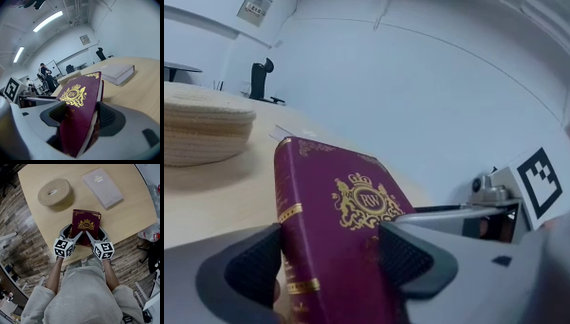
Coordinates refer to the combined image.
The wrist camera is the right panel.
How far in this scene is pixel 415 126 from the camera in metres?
1.509

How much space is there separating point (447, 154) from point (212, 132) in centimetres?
170.4

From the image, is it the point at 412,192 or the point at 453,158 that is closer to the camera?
the point at 412,192

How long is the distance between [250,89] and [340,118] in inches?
76.94

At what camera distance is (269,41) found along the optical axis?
1634 millimetres

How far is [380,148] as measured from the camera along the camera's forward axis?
1.637m

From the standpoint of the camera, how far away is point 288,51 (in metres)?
1.740

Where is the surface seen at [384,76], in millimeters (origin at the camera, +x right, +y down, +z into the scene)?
(236, -962, 1505)

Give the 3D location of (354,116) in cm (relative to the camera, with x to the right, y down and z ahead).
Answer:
(-12.7, -53.4, 165.6)

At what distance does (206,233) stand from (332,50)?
2209 millimetres

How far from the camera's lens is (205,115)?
0.094 m

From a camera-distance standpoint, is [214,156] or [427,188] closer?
[214,156]

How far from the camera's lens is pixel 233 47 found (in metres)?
1.194

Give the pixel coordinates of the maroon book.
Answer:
(342, 260)

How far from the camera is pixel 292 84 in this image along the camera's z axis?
71.16 inches

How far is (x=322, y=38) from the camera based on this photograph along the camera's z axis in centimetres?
158.6

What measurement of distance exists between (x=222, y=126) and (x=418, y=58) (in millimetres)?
1833

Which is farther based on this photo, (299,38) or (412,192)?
(299,38)
